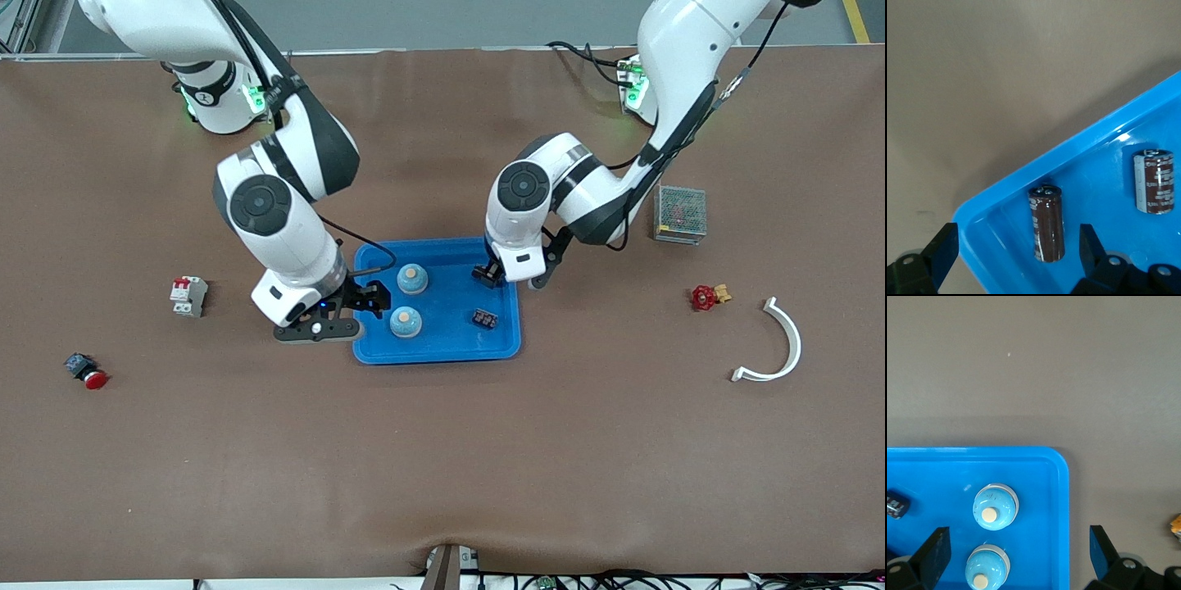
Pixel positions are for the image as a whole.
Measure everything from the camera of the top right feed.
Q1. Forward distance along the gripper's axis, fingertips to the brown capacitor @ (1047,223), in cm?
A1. 3.3

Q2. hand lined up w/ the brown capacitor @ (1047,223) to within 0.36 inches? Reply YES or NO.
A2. NO

